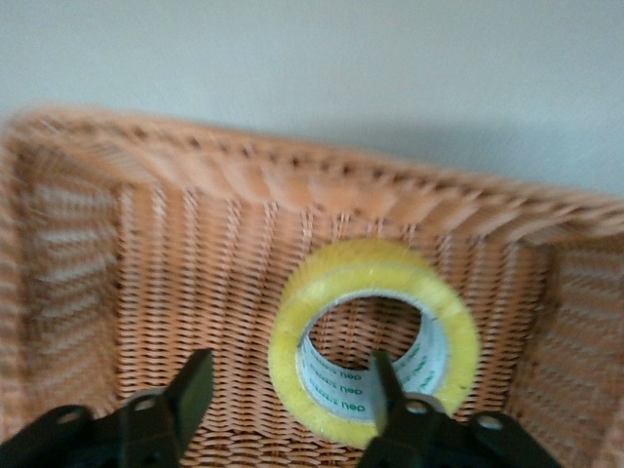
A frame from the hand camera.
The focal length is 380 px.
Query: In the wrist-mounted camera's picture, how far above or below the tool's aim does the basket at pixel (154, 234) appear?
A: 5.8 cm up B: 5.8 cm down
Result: A
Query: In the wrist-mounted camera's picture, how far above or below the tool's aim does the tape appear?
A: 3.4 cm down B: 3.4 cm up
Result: A
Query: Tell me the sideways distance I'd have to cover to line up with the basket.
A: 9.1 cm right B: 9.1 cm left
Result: B
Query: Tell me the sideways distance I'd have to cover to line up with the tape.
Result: 1.7 cm right
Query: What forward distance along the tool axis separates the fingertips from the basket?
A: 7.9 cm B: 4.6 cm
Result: A
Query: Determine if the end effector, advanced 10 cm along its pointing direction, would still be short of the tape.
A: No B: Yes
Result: A
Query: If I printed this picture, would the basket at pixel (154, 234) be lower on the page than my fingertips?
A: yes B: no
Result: B
